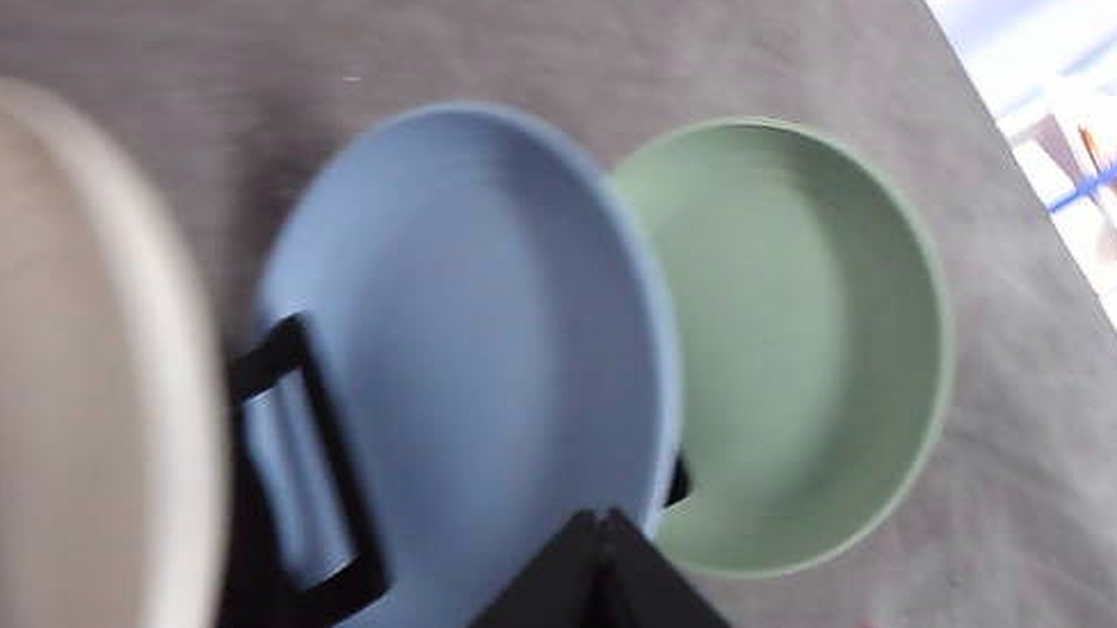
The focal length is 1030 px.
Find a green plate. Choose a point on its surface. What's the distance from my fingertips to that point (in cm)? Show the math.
Where the fingertips would meet: at (605, 584), depth ~ 12.3 cm
Green plate: at (796, 259), depth ~ 45.0 cm
Forward = object depth - fingertip depth = 45.0 - 12.3 = 32.7 cm
Right of the fingertips ~ 8.5 cm
Down from the fingertips ~ -6.3 cm
Distance = sqrt(forward**2 + right**2 + down**2) = sqrt(32.7**2 + 8.5**2 + (-6.3)**2) = 34.4 cm
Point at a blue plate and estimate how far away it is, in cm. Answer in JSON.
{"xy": [471, 277], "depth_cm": 37.8}
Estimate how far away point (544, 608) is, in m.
0.102
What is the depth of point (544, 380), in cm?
35.8
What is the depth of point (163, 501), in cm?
20.5
